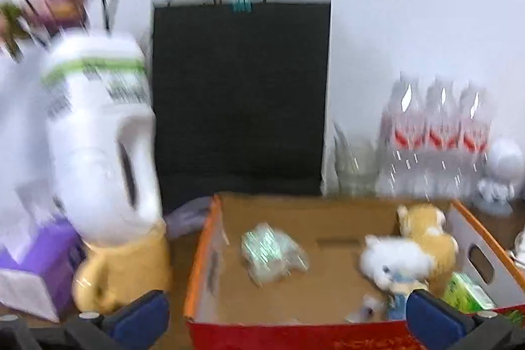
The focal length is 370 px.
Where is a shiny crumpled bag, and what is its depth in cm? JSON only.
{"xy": [271, 251], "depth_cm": 40.8}
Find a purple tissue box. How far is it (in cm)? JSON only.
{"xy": [36, 271], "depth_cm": 31.6}
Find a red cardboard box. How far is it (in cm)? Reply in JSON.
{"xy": [316, 346], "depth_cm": 29.2}
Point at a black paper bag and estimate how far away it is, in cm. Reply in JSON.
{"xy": [241, 92], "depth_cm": 49.4}
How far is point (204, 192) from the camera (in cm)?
55.7
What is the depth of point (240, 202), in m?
0.479
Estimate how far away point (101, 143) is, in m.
0.315
